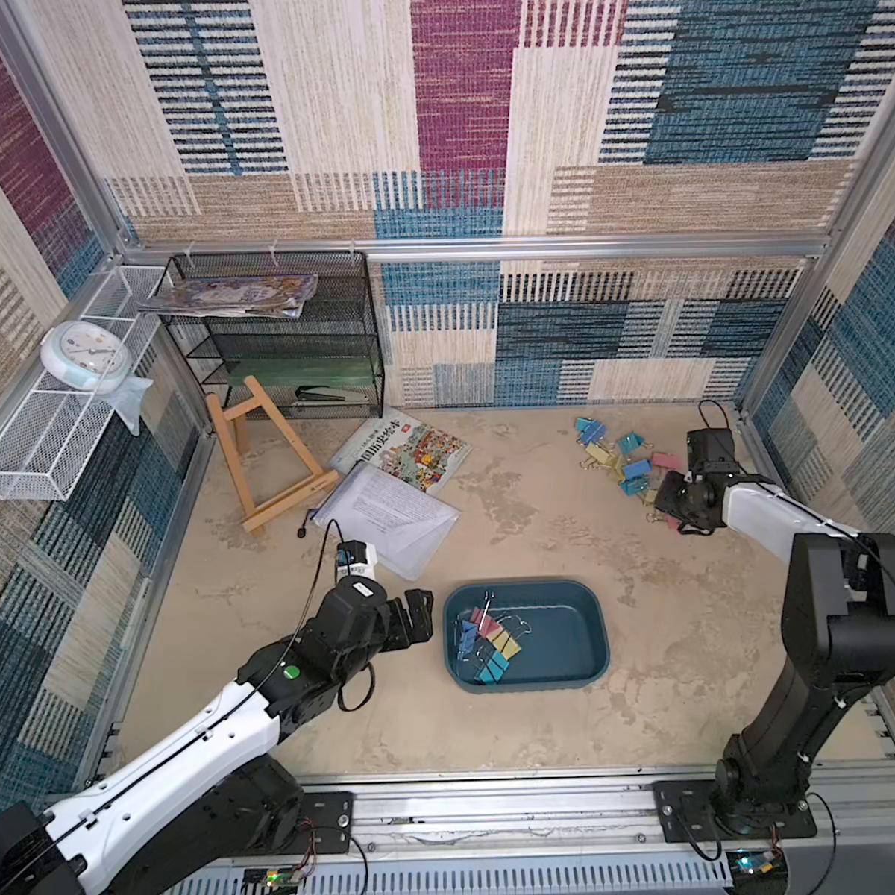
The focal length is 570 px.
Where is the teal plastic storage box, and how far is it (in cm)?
(572, 653), 89.3 cm
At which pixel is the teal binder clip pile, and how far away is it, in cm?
(632, 441), 111.2 cm
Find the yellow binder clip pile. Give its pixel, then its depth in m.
(598, 453), 1.140 m
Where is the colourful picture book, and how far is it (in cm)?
(425, 455), 113.9 cm
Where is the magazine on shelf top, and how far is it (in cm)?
(271, 296), 88.7 cm
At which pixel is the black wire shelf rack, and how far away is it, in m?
(330, 352), 1.139 m
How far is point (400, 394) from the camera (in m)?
1.227
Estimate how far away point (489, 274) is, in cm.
101.9
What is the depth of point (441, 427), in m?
1.190
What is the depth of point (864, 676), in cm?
53.5
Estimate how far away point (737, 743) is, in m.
0.679
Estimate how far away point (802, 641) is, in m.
0.524
